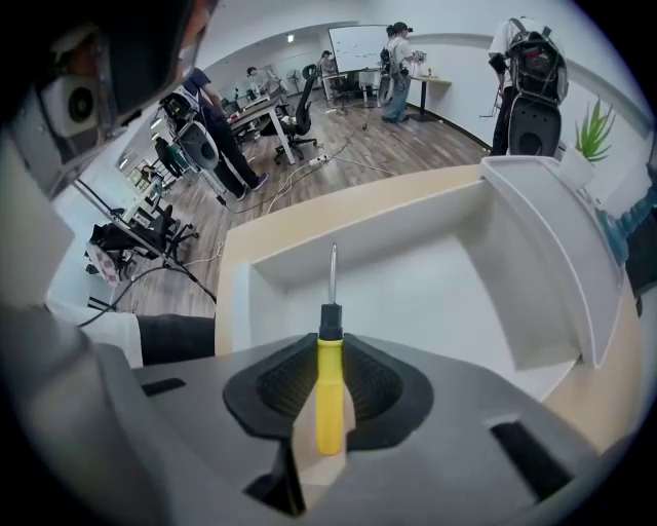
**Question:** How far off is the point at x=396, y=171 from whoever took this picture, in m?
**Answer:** about 1.329 m

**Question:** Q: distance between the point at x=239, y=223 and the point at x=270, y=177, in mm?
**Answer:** about 746 mm

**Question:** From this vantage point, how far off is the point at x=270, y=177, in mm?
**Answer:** about 1762 mm

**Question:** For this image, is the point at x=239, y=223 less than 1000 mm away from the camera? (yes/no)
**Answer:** no

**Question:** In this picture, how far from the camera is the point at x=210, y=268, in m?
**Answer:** about 1.285 m

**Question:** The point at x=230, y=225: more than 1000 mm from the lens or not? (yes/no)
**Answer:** yes

